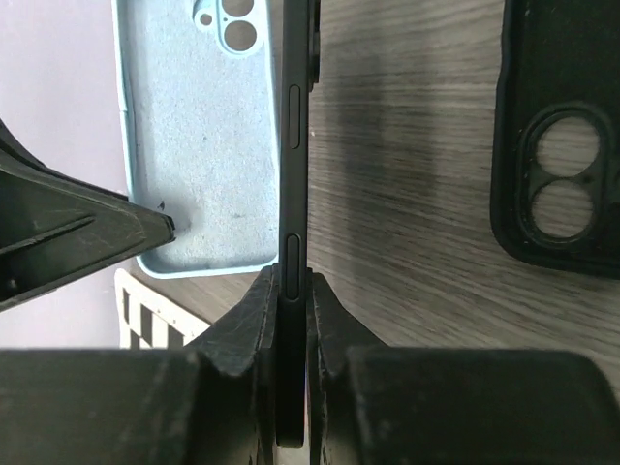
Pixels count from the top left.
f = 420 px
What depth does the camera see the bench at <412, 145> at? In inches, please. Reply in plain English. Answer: It's 6.4 in away.
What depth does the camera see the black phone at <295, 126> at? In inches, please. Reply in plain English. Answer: It's 4.5 in away.
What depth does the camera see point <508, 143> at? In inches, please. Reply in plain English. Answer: It's 5.2 in away.
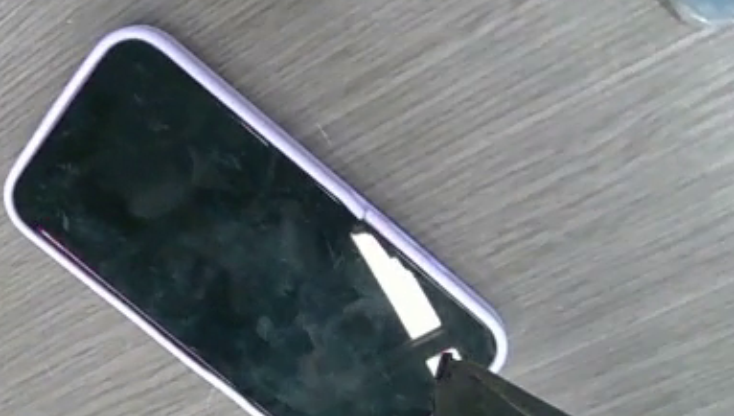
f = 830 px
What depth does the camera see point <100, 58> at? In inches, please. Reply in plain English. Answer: It's 9.0 in away.
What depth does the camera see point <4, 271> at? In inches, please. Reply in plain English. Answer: It's 10.4 in away.
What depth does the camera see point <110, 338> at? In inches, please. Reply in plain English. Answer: It's 10.6 in away.
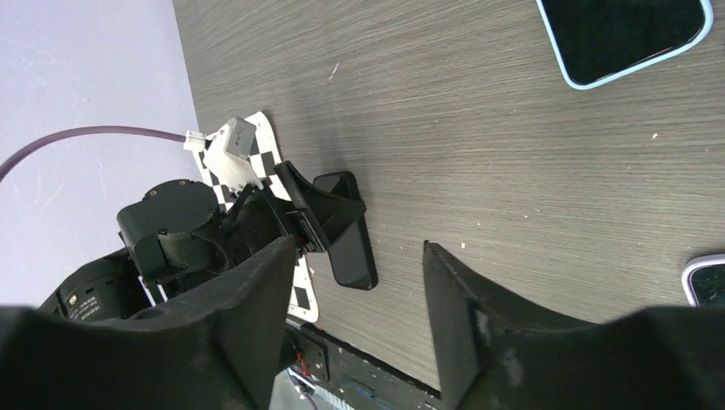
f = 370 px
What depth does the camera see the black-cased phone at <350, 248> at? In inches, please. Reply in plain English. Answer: It's 18.4 in away.
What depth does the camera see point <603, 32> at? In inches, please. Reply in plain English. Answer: It's 9.1 in away.
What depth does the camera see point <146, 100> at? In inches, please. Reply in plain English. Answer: It's 29.2 in away.
